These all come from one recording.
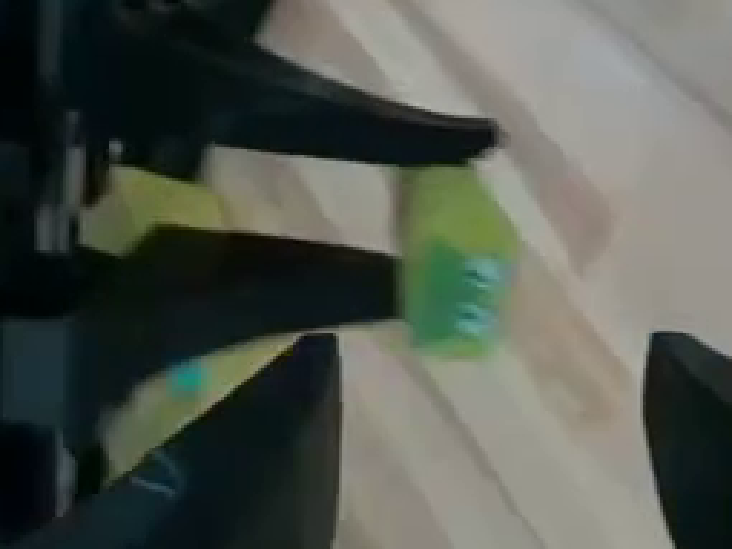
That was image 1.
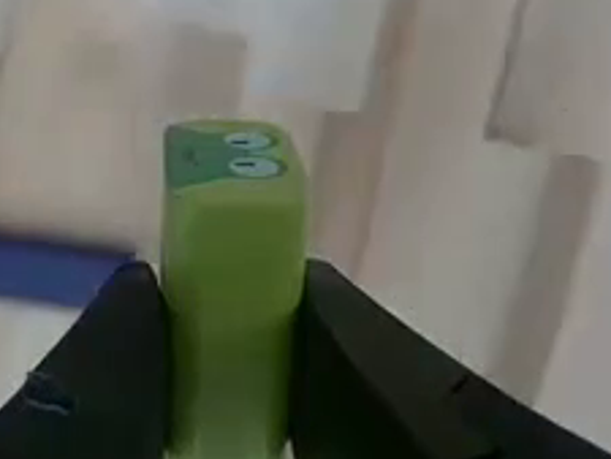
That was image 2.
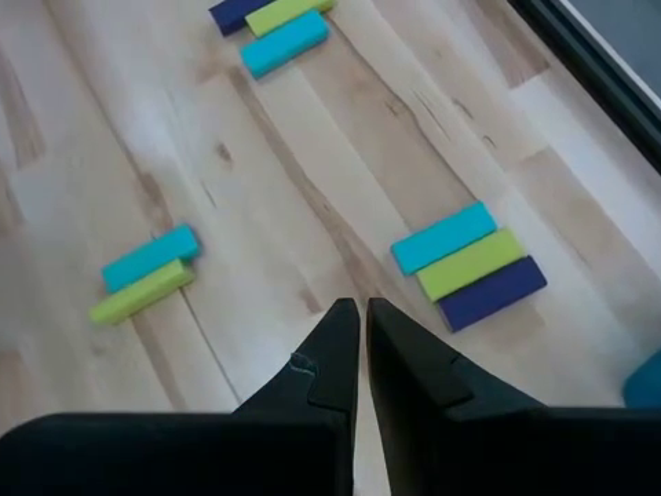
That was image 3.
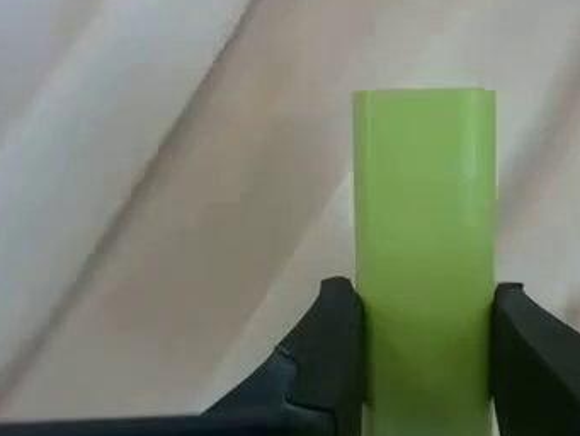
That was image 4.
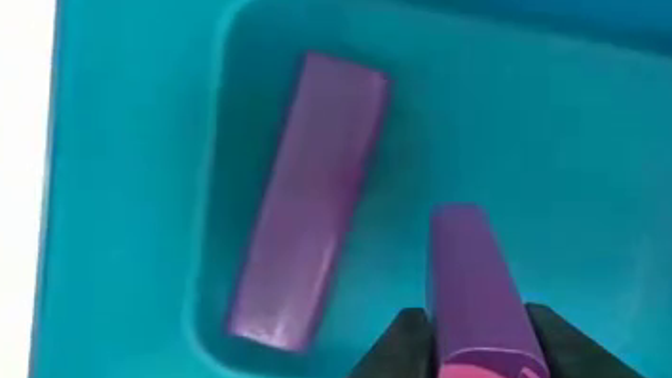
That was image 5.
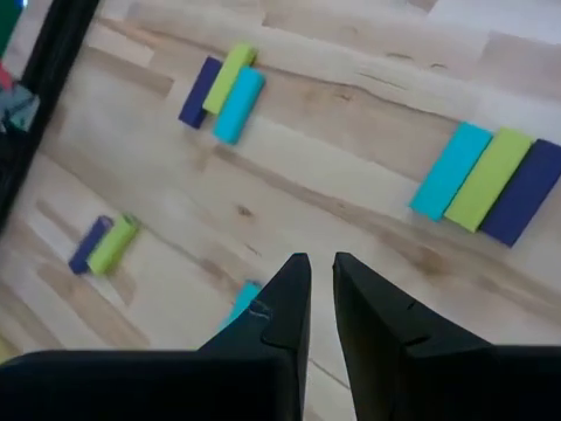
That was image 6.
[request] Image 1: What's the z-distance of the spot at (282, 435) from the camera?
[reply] 0.079m.
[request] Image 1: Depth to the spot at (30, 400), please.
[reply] Somewhere near 0.172m.
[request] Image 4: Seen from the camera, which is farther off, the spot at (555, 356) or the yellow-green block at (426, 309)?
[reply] The yellow-green block at (426, 309) is deeper.
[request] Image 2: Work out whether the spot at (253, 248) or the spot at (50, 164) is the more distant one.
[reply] The spot at (50, 164), it's more distant.
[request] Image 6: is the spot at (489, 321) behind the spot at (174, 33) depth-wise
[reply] No.
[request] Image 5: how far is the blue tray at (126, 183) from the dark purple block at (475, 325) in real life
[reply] Just about 0.084m.
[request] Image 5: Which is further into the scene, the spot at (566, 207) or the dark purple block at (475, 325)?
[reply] The farther one is the spot at (566, 207).
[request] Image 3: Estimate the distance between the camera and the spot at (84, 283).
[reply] It's roughly 0.355m from the lens.
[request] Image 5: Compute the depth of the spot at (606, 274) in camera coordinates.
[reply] Its depth is about 0.170m.
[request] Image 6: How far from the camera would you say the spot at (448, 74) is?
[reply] It's roughly 0.302m from the lens.
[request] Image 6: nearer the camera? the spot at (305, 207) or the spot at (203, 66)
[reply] The spot at (305, 207) is nearer.
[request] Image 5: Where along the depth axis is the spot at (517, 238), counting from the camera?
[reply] I'd say 0.171m.
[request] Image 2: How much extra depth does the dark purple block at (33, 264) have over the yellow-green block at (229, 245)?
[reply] Roughly 0.224m farther from the camera.
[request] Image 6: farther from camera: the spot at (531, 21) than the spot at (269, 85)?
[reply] No.
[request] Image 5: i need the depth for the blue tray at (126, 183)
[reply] Roughly 0.137m.
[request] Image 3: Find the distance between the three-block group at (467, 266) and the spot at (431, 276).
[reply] Somewhere around 0.027m.
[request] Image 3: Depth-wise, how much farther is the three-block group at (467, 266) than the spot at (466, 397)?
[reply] Something like 0.260m.
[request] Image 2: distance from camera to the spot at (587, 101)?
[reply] Maybe 0.327m.
